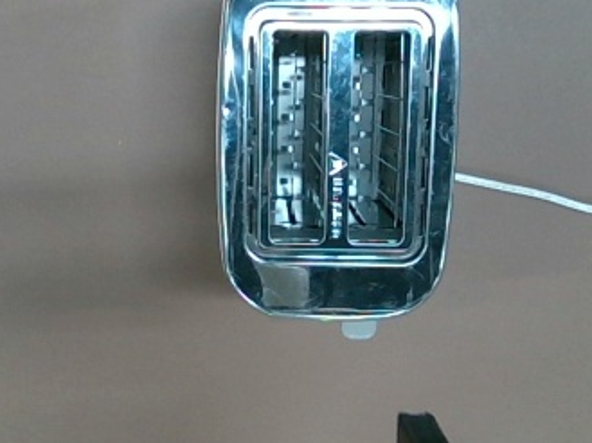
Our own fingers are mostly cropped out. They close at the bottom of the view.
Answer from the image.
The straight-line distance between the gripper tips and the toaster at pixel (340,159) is 31cm.
